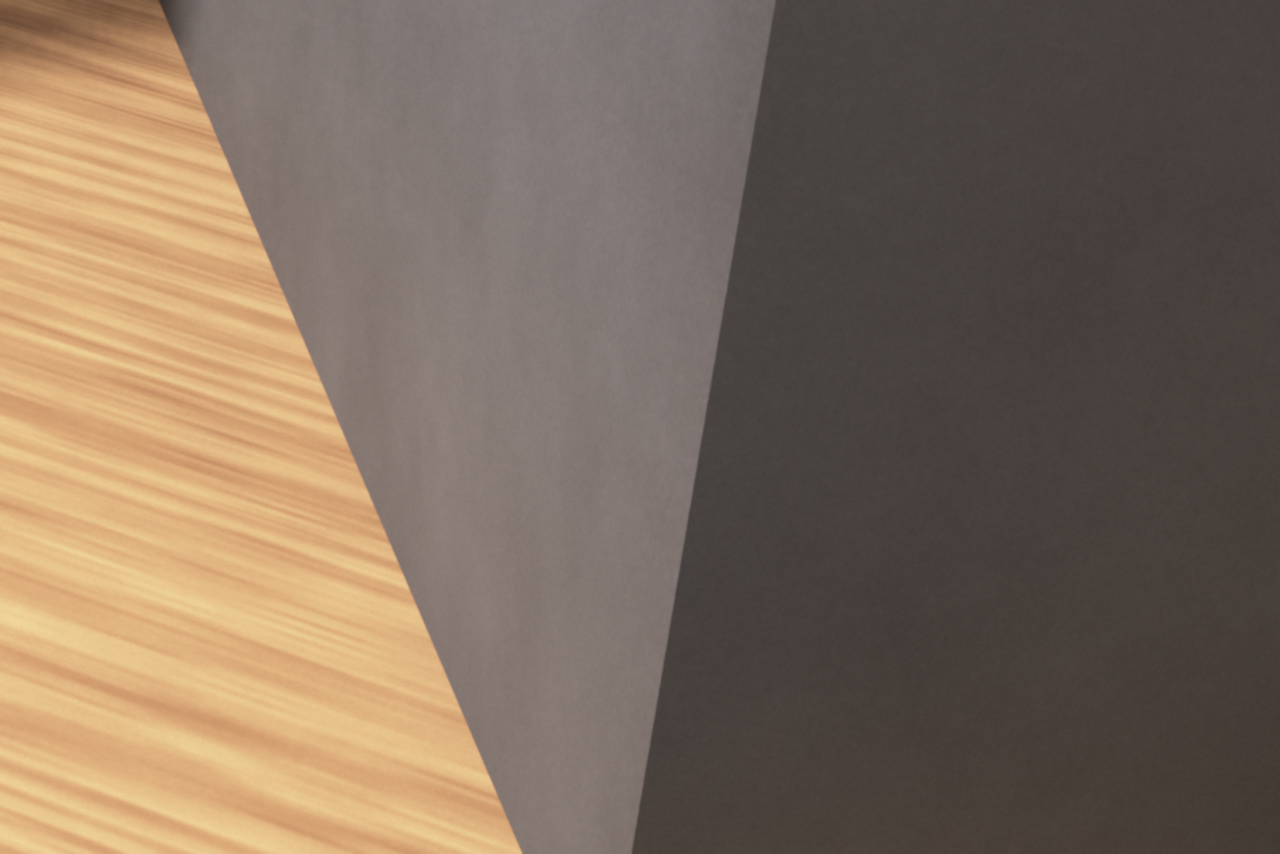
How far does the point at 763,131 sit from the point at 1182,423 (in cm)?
7.1

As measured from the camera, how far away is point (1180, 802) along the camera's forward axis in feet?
1.127

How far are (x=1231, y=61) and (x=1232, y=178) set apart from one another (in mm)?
15

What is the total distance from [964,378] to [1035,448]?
15mm

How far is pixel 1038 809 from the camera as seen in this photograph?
0.336 meters

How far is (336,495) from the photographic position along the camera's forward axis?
44.2cm

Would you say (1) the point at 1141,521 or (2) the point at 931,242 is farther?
(1) the point at 1141,521

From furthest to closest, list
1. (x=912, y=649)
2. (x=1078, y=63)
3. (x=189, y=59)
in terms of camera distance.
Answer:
(x=189, y=59) → (x=912, y=649) → (x=1078, y=63)

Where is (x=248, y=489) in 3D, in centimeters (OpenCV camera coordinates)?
(-6.6, 1.1, 44.0)

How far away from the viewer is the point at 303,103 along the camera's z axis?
1.586 feet

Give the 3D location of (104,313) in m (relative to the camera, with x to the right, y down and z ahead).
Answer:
(-0.101, -0.021, 0.489)

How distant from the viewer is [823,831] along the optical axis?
0.326 meters

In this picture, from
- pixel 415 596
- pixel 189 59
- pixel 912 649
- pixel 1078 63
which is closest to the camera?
pixel 1078 63

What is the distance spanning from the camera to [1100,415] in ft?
1.006

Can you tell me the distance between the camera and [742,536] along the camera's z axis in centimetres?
29.9

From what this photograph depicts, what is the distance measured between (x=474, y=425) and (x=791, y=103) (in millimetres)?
119

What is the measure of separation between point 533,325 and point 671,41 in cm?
6.5

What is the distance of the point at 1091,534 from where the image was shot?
0.315 metres

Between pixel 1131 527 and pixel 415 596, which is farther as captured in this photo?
pixel 415 596

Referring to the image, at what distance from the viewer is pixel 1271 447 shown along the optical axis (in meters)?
0.317

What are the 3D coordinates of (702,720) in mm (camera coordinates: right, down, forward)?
(8, 35, 311)

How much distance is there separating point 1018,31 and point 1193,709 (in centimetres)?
10.3

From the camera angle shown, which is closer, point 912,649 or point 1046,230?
point 1046,230
